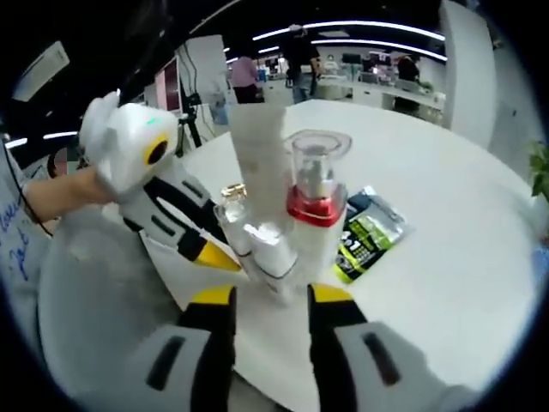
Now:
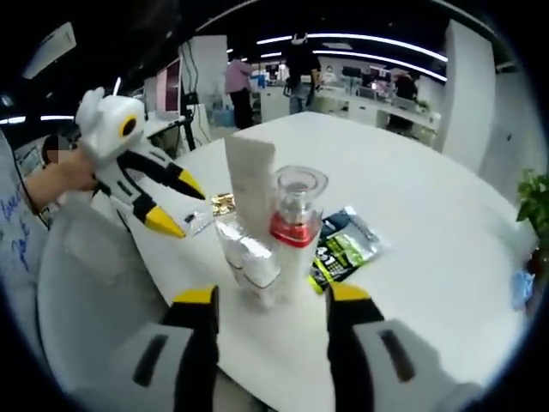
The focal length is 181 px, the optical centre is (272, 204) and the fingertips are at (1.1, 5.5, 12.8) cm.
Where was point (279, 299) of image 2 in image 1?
[298, 290]
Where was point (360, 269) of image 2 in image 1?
[387, 252]
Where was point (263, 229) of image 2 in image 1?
[278, 208]
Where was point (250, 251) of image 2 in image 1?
[262, 236]
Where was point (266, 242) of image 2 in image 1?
[279, 225]
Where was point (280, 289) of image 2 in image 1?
[298, 278]
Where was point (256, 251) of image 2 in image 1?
[268, 237]
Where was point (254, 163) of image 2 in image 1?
[261, 130]
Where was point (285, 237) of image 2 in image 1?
[306, 214]
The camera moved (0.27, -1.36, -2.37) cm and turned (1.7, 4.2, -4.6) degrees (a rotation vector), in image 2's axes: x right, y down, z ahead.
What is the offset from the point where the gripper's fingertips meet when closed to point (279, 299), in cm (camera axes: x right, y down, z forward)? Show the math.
Match in image 1: (298, 290)
Lens distortion: small
Without the rotation = (298, 290) rotated by (-1.7, -4.2, 4.6) degrees = (278, 297)
Parallax in y = 297 - 299 = -2 px, too small to triangulate
Estimated depth: about 20.5 cm
Right of the camera: about 0.8 cm
Down from the camera: about 11.9 cm
Offset = (right, down, depth) - fingertips = (0.8, 11.9, 20.5) - (1.1, 5.5, 12.8) = (-0.3, 6.4, 7.7) cm
Between the fingers? no
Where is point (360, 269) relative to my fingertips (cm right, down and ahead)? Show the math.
Match in image 1: (387, 252)
Lens distortion: too large to triangulate
Estimated depth: about 23.4 cm
Right of the camera: about 13.0 cm
Down from the camera: about 9.6 cm
Offset = (right, down, depth) - fingertips = (13.0, 9.6, 23.4) - (1.1, 5.5, 12.8) = (11.9, 4.1, 10.6) cm
Between the fingers? no
